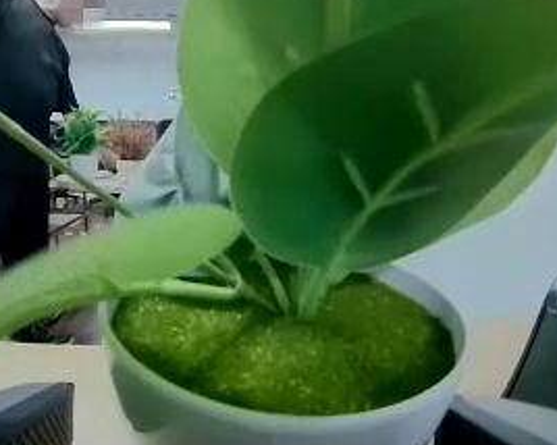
- If you measured straight from the spot at pixel (x=512, y=213) to the spot at pixel (x=123, y=94) with a ruler, what would you get? Use a full sentence.
- The 3D distance between the spot at pixel (x=512, y=213) and the spot at pixel (x=123, y=94) comes to 4722 millimeters.
- farther from camera: the spot at pixel (x=472, y=294) or the spot at pixel (x=102, y=96)? Use a full sentence.
- Comparing the spot at pixel (x=472, y=294) with the spot at pixel (x=102, y=96), the object at greater depth is the spot at pixel (x=102, y=96).
- Along the viewing direction, how far away is the spot at pixel (x=90, y=123)? Use a full sentence.
- The depth at the spot at pixel (x=90, y=123) is 950 millimeters.
